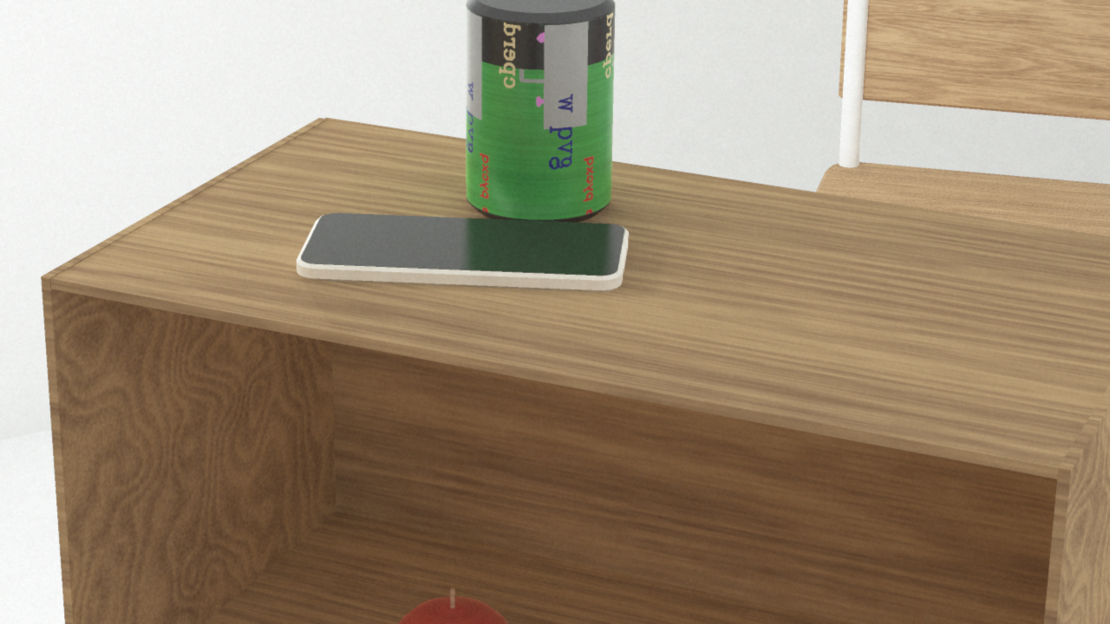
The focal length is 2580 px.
Say how much deeper the can at x=539, y=107 sits than the spot at x=1097, y=449.
18 cm.

How far off is the can at x=539, y=107 from the phone at x=465, y=252?
9 cm.

Determine whether the phone at x=465, y=252 or the spot at x=552, y=598 is closer to the camera.
The phone at x=465, y=252.

What's the depth of the spot at x=958, y=204 in this frame?
346 cm.

What is the direct line distance between the spot at x=958, y=204 and the spot at x=847, y=523?
212 cm.

